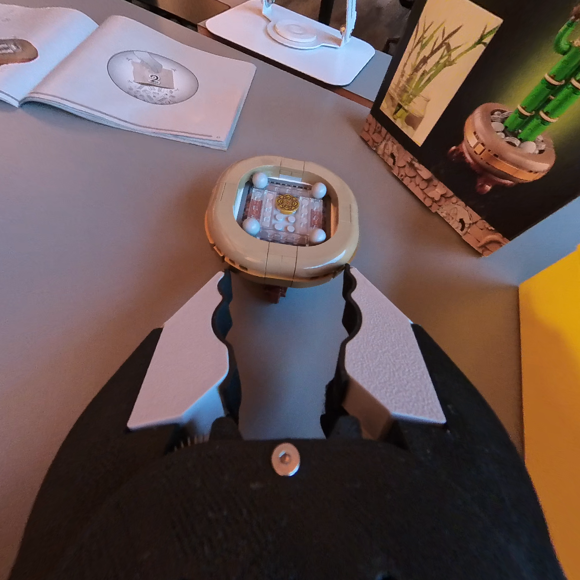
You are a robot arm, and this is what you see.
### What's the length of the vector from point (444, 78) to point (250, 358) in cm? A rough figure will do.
26 cm

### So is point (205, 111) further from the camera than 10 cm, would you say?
Yes

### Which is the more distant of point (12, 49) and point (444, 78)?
Point (12, 49)

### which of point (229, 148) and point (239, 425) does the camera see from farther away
Point (229, 148)

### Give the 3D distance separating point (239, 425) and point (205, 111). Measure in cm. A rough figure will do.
30 cm

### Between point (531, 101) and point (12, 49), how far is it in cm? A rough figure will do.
47 cm

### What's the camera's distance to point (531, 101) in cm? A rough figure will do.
16 cm

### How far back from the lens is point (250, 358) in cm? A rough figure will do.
16 cm

